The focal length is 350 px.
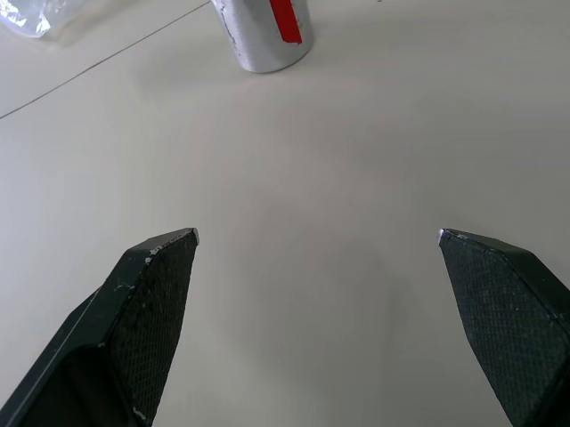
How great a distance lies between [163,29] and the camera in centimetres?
25.0

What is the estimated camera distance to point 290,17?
0.183 m

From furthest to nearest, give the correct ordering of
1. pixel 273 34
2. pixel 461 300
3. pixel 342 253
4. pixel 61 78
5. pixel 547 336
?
pixel 61 78
pixel 273 34
pixel 342 253
pixel 461 300
pixel 547 336

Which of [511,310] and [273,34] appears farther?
[273,34]

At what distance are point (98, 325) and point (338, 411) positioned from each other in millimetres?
65

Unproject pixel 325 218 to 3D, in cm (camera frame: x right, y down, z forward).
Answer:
(1.5, 0.1, 13.3)

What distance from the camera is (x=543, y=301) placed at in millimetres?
62

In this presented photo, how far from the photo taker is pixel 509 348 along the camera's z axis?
0.228 ft

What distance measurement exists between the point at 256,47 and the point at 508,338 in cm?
17.5

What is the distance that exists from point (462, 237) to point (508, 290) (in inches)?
0.78

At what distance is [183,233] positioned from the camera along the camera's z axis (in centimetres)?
9.2

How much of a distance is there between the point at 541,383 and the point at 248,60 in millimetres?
188

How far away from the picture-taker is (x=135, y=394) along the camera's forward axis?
6.3 cm

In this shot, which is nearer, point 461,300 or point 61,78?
point 461,300

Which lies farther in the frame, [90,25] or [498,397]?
[90,25]

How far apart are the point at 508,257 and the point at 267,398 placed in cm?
6.8

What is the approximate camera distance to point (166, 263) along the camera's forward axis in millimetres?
78

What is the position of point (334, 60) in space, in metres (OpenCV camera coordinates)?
(0.026, -0.080, 0.183)

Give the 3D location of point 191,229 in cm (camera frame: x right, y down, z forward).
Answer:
(-2.6, 0.4, 9.8)

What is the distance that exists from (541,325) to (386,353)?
0.139 feet

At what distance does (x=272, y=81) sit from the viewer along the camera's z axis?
18.8 cm

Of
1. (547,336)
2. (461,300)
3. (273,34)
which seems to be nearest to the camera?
(547,336)

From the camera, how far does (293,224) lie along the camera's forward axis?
0.438ft
